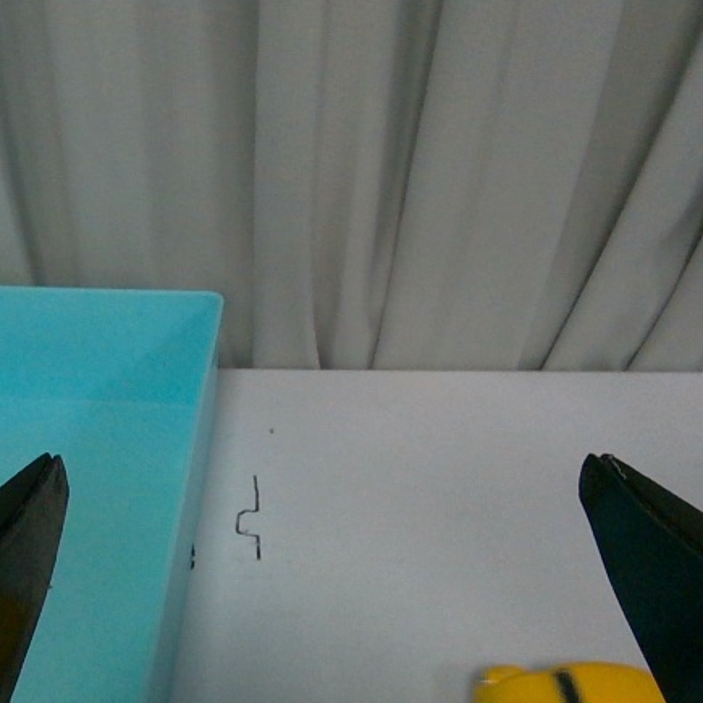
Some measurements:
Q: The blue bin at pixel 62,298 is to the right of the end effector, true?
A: no
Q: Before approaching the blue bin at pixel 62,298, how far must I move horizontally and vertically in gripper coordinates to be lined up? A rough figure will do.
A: 15 centimetres left / 15 centimetres down
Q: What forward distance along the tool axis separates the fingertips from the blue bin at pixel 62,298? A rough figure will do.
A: 35 centimetres
